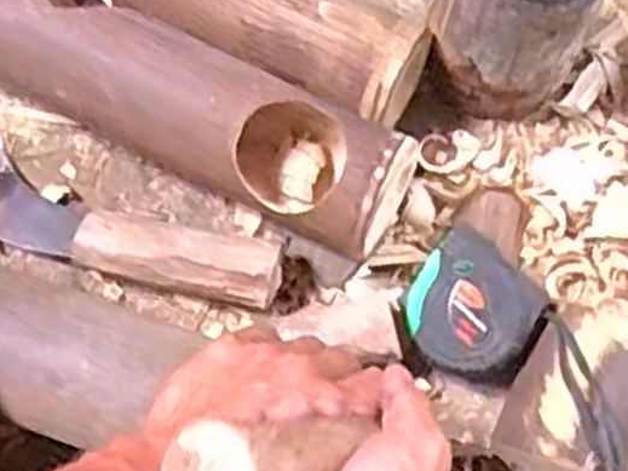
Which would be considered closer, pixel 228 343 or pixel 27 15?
pixel 228 343

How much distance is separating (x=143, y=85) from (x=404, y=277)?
0.650ft

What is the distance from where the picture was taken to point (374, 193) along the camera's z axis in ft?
1.802

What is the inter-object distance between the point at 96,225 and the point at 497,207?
25.4 cm

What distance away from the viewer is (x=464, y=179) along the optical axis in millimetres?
628

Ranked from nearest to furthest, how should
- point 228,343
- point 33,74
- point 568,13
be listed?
point 228,343 → point 568,13 → point 33,74

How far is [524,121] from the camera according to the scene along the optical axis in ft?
2.120

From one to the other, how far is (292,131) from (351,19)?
8.0 cm

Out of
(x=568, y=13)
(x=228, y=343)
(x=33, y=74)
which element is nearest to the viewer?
(x=228, y=343)

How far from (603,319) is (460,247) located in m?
0.095

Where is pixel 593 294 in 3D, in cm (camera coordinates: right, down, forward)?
(18.1, 3.8, 61.0)

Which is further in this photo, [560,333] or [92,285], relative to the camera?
[92,285]

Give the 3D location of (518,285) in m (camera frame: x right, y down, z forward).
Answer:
(0.122, 0.030, 0.566)

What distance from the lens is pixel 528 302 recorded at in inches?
22.19

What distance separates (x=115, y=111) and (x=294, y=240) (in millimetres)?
139

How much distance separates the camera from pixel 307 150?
0.606m

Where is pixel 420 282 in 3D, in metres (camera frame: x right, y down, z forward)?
(0.065, 0.029, 0.581)

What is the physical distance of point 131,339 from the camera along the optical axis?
1.695 ft

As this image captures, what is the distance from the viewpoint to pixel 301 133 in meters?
0.618

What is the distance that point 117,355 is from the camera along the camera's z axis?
1.652 feet

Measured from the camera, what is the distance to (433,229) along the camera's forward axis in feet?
2.036

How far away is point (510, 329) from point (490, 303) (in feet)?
0.064
